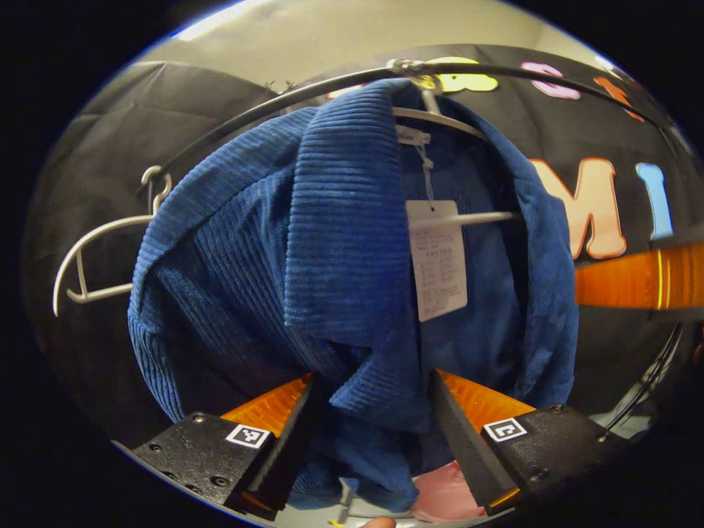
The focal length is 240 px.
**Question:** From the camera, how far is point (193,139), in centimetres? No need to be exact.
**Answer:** 44 cm

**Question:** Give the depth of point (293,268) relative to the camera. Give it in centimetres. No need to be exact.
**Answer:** 8 cm

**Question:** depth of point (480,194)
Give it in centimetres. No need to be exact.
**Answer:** 16 cm

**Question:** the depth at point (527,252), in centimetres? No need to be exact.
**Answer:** 15 cm

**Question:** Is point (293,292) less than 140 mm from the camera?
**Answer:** yep

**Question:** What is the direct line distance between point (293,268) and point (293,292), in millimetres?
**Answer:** 10 mm

